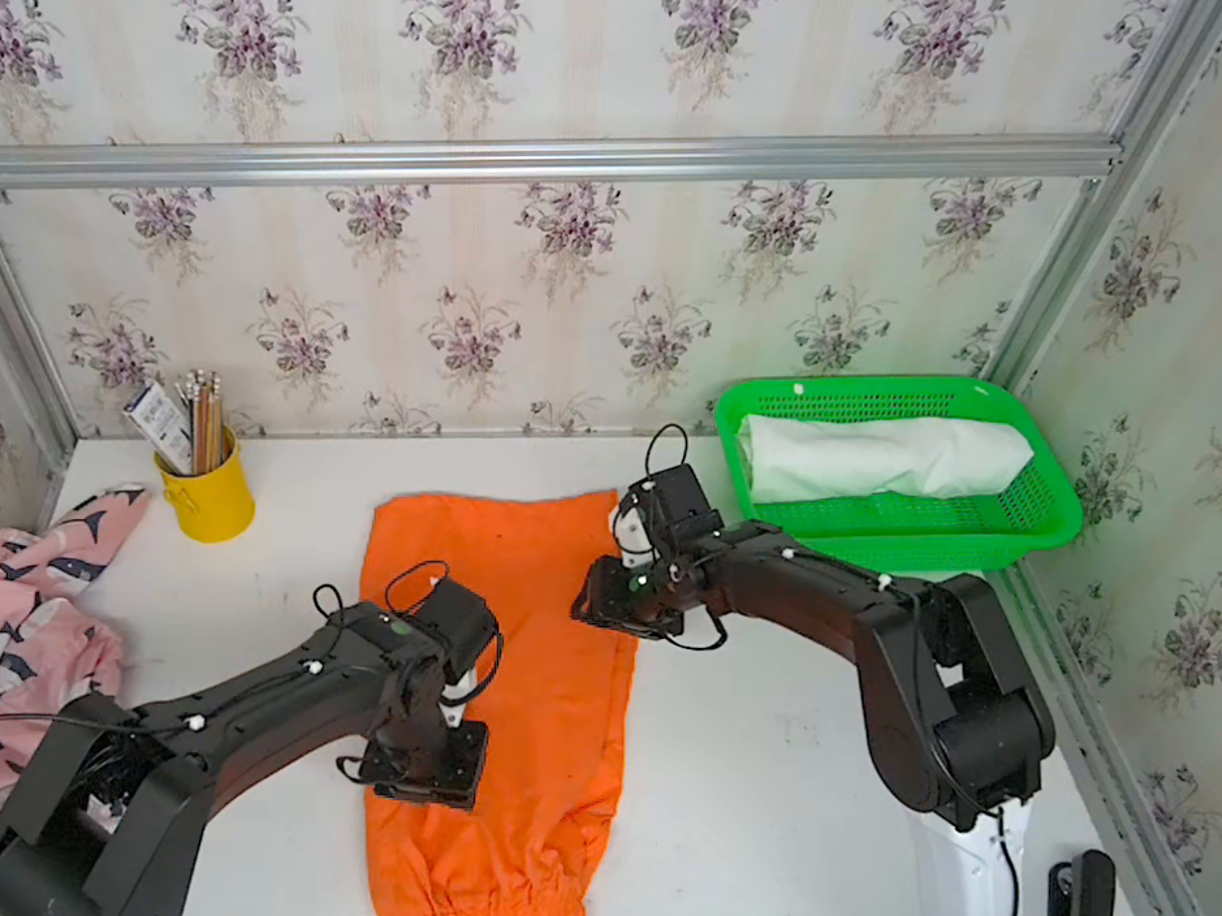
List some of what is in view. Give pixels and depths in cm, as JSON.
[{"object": "white shorts", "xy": [780, 458], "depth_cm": 112.7}, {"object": "yellow pencil cup", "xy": [215, 505], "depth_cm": 106.5}]
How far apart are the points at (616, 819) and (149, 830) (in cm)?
54.7
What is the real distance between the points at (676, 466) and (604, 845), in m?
0.352
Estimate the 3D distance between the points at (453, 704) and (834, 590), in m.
0.311
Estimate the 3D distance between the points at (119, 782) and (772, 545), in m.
0.503
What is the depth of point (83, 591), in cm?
105.9
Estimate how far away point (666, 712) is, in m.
0.982
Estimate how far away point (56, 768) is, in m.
0.478
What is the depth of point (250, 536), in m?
1.123
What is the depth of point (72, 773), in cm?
47.5
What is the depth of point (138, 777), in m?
0.501
